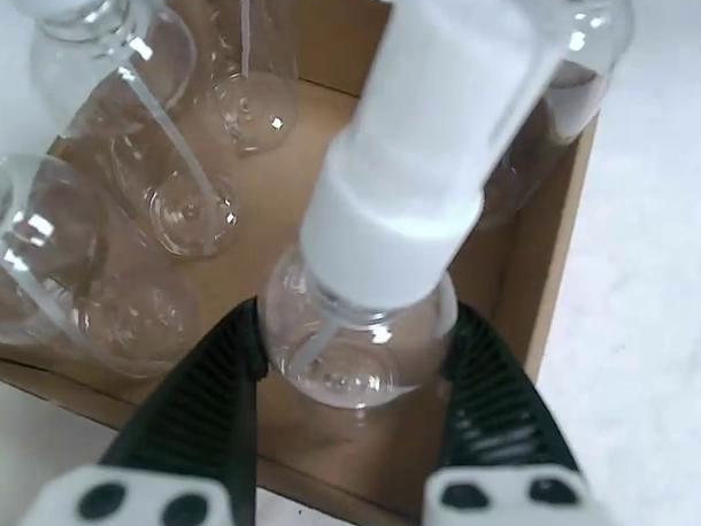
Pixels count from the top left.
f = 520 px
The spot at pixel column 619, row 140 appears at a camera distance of 21.4 centimeters.
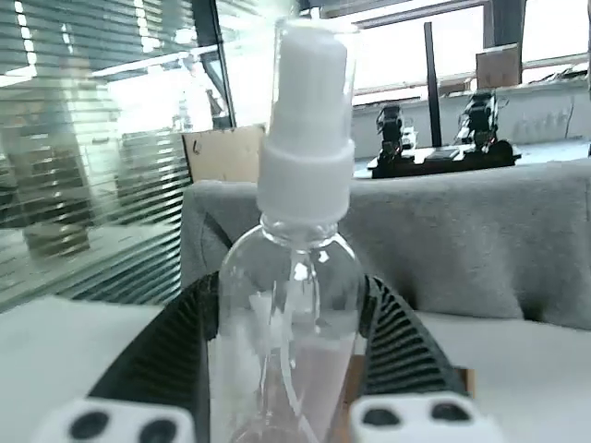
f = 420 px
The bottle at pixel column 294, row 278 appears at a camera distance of 11.5 centimeters.
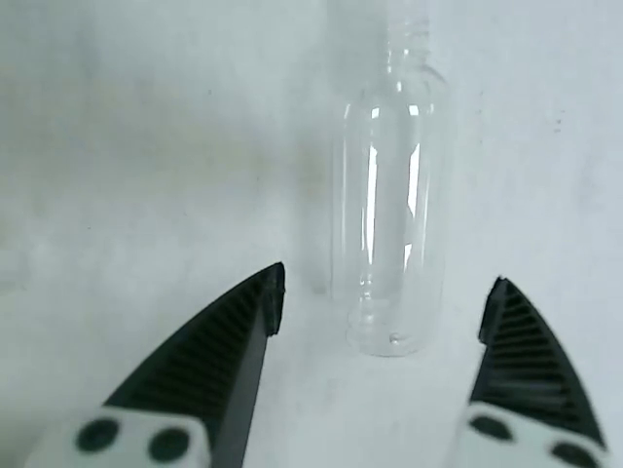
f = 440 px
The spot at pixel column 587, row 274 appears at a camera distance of 19.9 centimeters.
